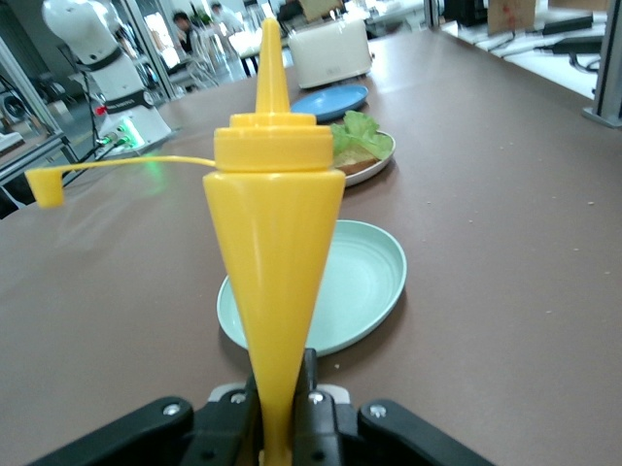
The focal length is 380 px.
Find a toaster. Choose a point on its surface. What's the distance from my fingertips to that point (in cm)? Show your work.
Where the fingertips would meet: pixel (288, 371), depth ≈ 16.4 cm
Toaster: pixel (328, 50), depth ≈ 106.9 cm
Forward = object depth − fingertip depth = 106.9 − 16.4 = 90.5 cm
Right of the fingertips ≈ 5.4 cm
Down from the fingertips ≈ -58.5 cm
Straight-line distance = √(forward² + right² + down²) = √(90.5² + 5.4² + (-58.5)²) = 107.9 cm
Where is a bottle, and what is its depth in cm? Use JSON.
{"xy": [275, 189], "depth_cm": 10.0}
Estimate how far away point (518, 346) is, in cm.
29.3
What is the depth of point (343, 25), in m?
1.034
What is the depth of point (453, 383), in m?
0.281
